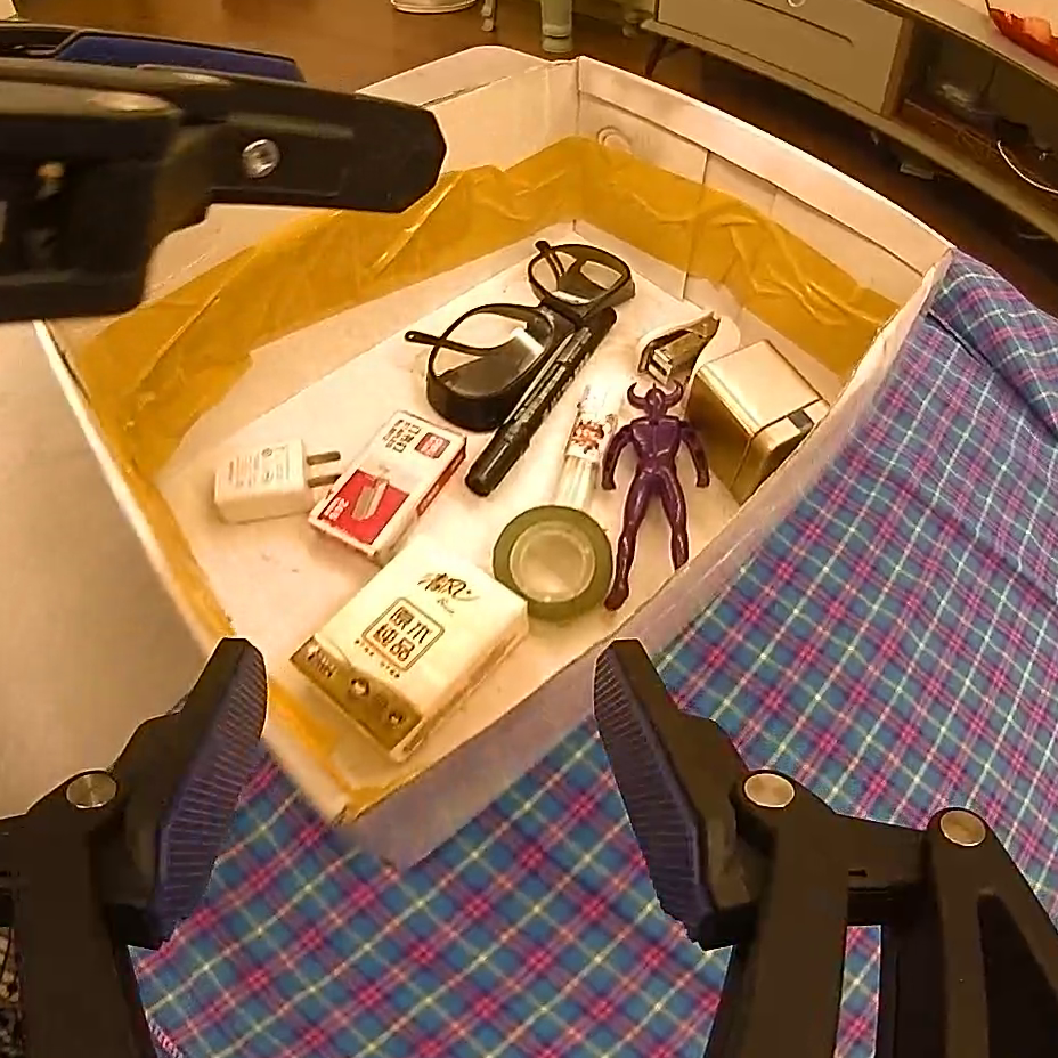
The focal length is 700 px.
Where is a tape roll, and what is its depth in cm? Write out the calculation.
Pixel: (552, 554)
Endpoints: (517, 517), (597, 606)
Apparent span = √((597 - 517)² + (606 - 517)²) = 120 px
Physical span ≈ 4.8 cm
Distance from the camera = focal length × physical span / apparent span = 700 × 4.8 / 120 = 28.0 cm
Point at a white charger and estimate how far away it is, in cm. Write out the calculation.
Pixel: (260, 482)
Endpoints: (271, 443), (283, 514)
Apparent span = √((283 - 271)² + (514 - 443)²) = 72 px
Physical span ≈ 3.2 cm
Distance from the camera = focal length × physical span / apparent span = 700 × 3.2 / 72 = 31.1 cm
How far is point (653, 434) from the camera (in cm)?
30.4
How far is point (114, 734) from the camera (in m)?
0.257
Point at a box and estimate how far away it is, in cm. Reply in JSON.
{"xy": [729, 220], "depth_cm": 31.1}
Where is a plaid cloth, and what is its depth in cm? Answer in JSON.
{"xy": [520, 1023], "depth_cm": 18.2}
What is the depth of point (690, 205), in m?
0.326
